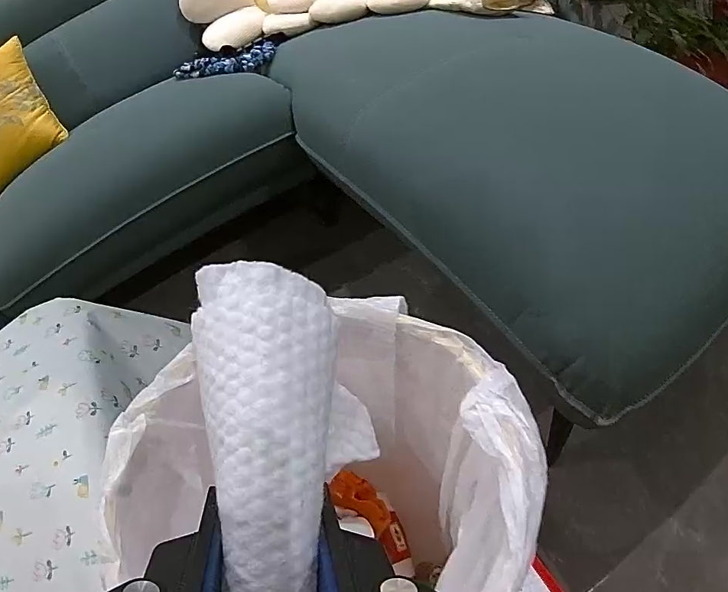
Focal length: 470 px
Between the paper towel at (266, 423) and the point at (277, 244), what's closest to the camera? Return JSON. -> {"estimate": "paper towel at (266, 423)"}
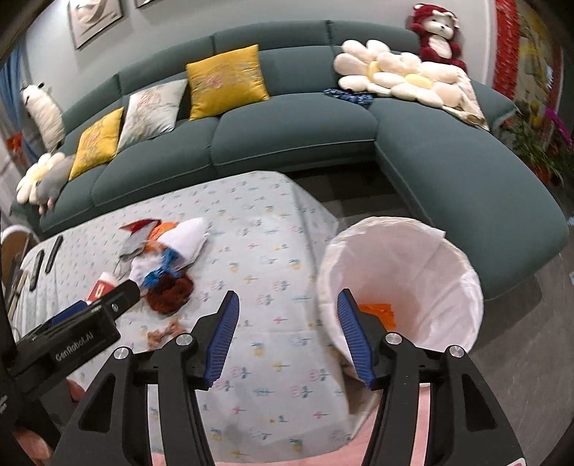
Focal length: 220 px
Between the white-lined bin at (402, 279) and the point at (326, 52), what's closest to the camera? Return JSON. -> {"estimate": "white-lined bin at (402, 279)"}
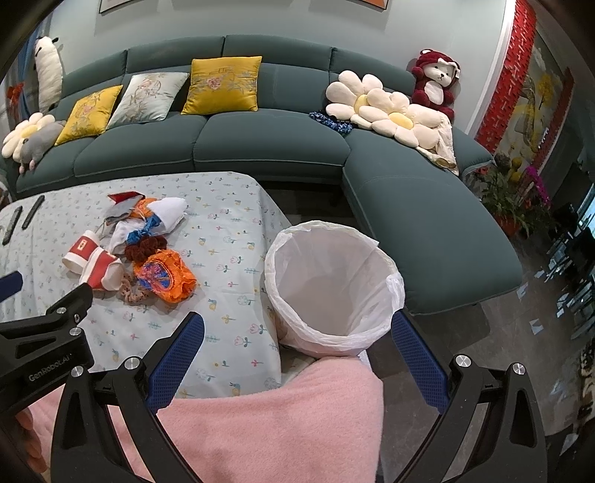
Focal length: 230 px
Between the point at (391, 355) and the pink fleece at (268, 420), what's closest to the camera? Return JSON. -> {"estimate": "pink fleece at (268, 420)"}
